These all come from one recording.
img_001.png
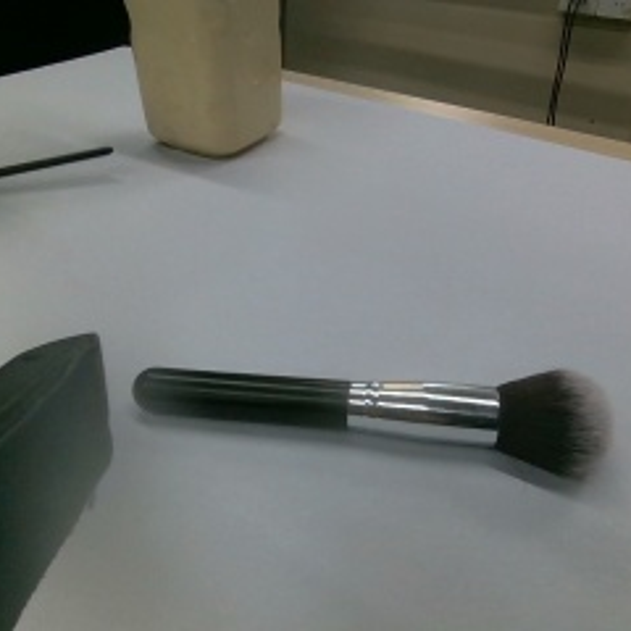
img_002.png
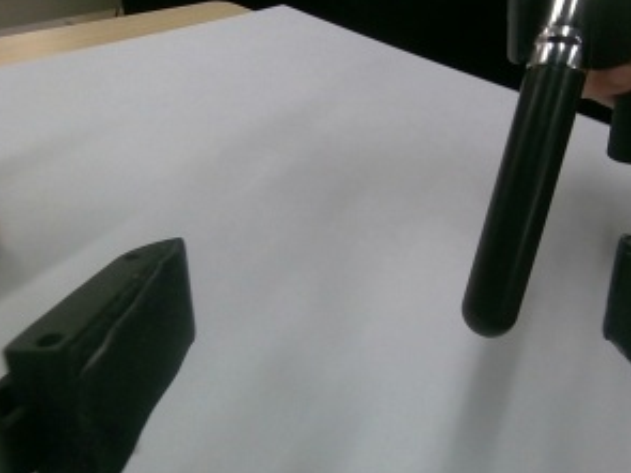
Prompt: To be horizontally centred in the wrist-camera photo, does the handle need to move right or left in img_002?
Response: Left

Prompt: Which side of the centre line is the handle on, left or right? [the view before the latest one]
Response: Left

